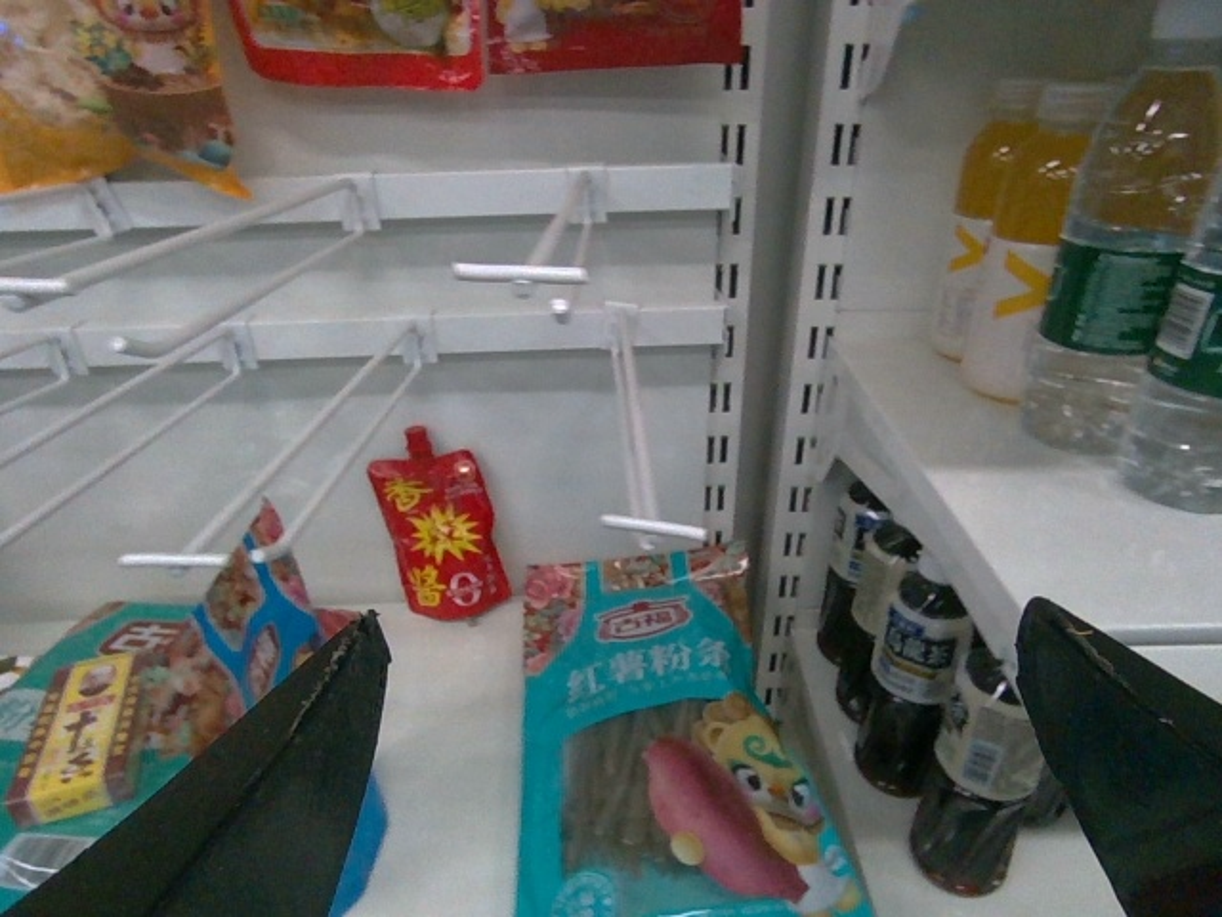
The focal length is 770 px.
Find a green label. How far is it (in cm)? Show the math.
Location: (1110, 295)
Edge pixels: (1096, 353), (1120, 252)
Apparent size = √((1120 - 1096)² + (353 - 252)²) = 104 px
Actual size ≈ 5.2 cm
Depth = focal length × actual size / apparent size = 770 × 5.2 / 104 = 38.5 cm
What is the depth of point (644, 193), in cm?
51.3
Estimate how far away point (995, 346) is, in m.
0.48
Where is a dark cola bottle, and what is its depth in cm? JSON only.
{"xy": [923, 640], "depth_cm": 50.3}
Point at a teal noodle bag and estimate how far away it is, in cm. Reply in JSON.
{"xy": [669, 807], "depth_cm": 45.4}
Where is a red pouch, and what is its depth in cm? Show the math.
Location: (430, 495)
Edge pixels: (391, 537), (491, 506)
Apparent size = √((491 - 391)² + (537 - 506)²) = 105 px
Actual size ≈ 9.0 cm
Depth = focal length × actual size / apparent size = 770 × 9.0 / 105 = 66.0 cm
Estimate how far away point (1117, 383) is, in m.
0.40
